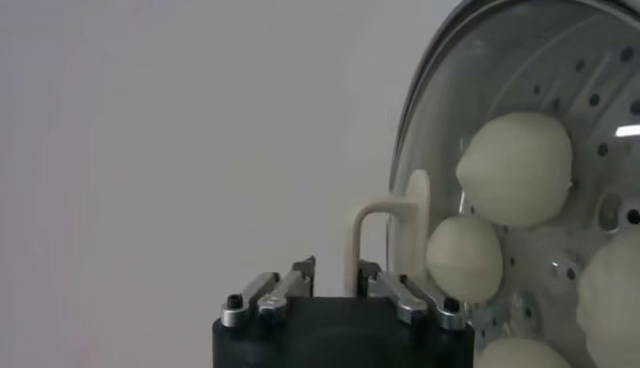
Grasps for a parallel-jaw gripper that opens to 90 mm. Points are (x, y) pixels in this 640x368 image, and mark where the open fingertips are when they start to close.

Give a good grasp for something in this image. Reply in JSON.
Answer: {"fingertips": [[485, 232], [579, 120]]}

